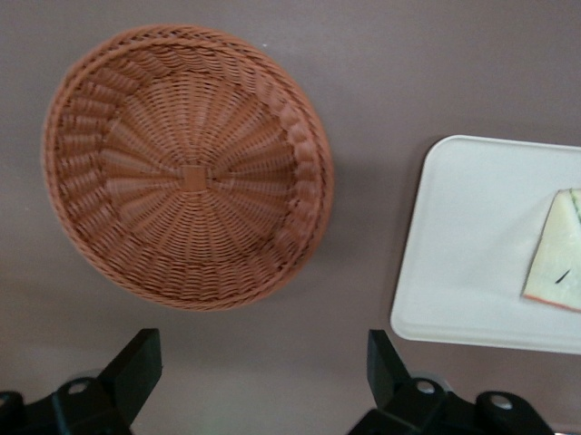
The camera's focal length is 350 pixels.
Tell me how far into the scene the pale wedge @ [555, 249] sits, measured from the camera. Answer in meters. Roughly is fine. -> Roughly 0.42 meters
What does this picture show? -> A round reddish-brown woven basket and a white tray with a pale wedge-shaped item on it sit on a grey-brown surface, with black gripper fingers at the bottom edge.
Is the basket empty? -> Yes, it's empty
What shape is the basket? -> Round, like a shallow bowl
